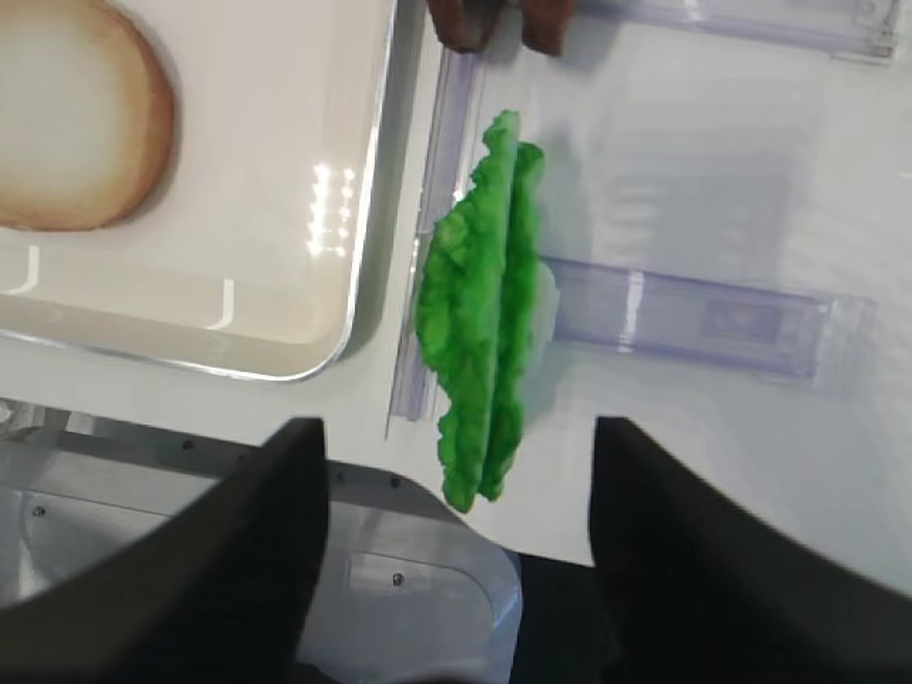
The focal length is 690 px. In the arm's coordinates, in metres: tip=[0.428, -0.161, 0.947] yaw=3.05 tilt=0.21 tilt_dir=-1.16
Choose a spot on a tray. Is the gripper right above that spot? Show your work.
Tray: pixel (285, 214)
Spot straight below the gripper: (475, 393)
Error right in the picture ≈ -0.088 m
Error up in the picture ≈ 0.035 m
Picture right, in the arm's axes = (cos(yaw), sin(yaw)) = (cos(3.05), sin(3.05)) = (-0.996, 0.091)
Picture up, in the arm's axes = (-sin(yaw), cos(yaw)) = (-0.091, -0.996)
Move = error right · picture right + error up · picture up = -0.088 · (-0.996, 0.091) + 0.035 · (-0.091, -0.996) = (0.084, -0.043) m
Target = tip + move = (0.428, -0.161) + (0.084, -0.043) = (0.512, -0.204) m
Distance to move = √(0.084² + (-0.043)²) = 0.094 m
Lined up (within 0.02 m)? 0.094 ≥ 0.02, so no
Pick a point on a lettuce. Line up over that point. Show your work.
Lettuce: pixel (483, 321)
Spot straight below the gripper: (475, 393)
Error right in the picture ≈ 0.002 m
Error up in the picture ≈ 0.016 m
Picture right, in the arm's axes = (cos(yaw), sin(yaw)) = (cos(3.05), sin(3.05)) = (-0.996, 0.091)
Picture up, in the arm's axes = (-sin(yaw), cos(yaw)) = (-0.091, -0.996)
Move = error right · picture right + error up · picture up = 0.002 · (-0.996, 0.091) + 0.016 · (-0.091, -0.996) = (-0.003, -0.016) m
Target = tip + move = (0.428, -0.161) + (-0.003, -0.016) = (0.425, -0.177) m
Distance to move = √((-0.003)² + (-0.016)²) = 0.016 m
Lined up already (within 0.02 m)? 0.016 < 0.02, so yes
